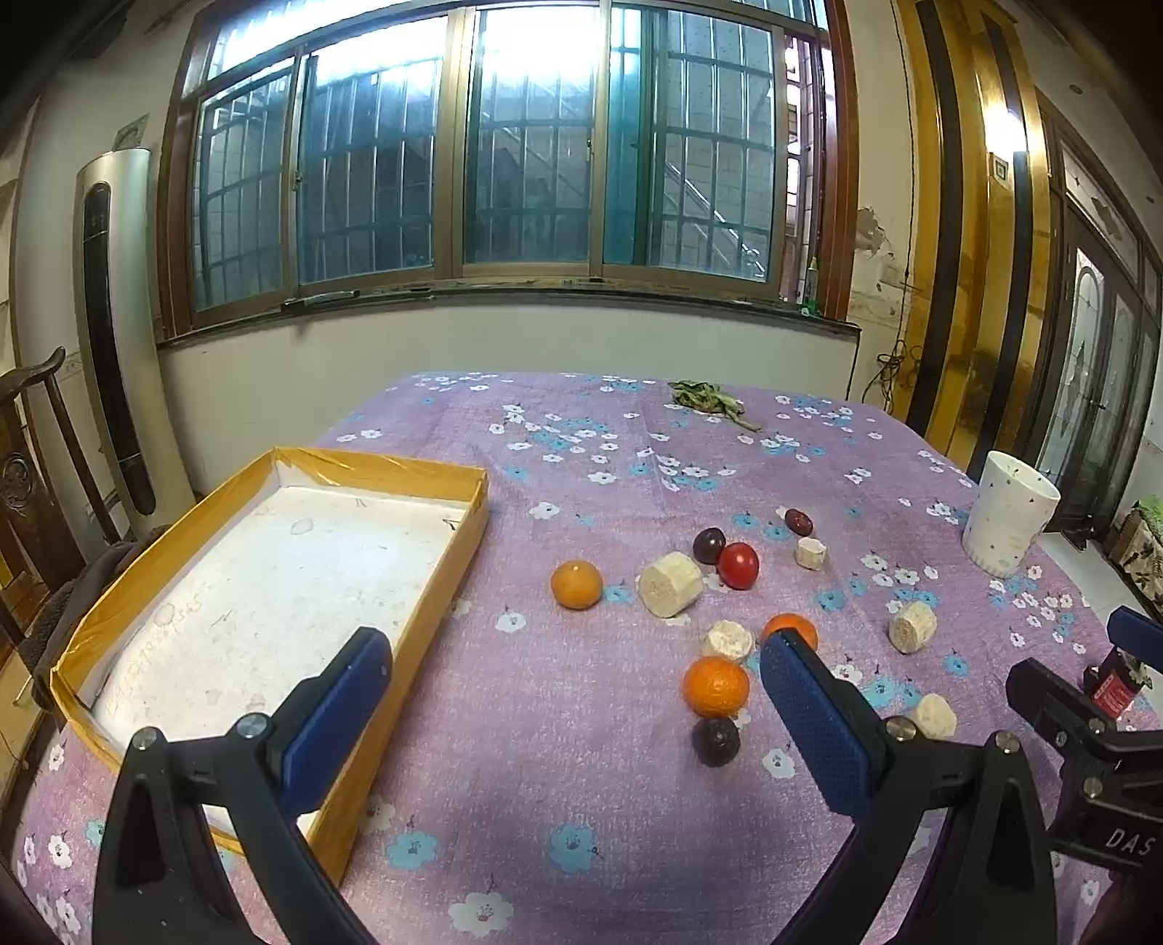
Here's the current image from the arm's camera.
Express, in the camera's frame, the shift needed to bring the red tomato at pixel (736,565) to the location of the large dimpled orange mandarin at pixel (575,585): left/right, up/down, forward/back. Answer in mm. A rough figure will do. Count right and down and forward as positive. Answer: -110, 7, -18
Would the large dimpled orange mandarin at pixel (575,585) turn out too wide for fingers spreading to 43 mm? Answer yes or no. Answer: No.
With the yellow-rimmed box at pixel (312,546) as the reference, is the red tomato at pixel (736,565) to its left or right in the image? Answer: right
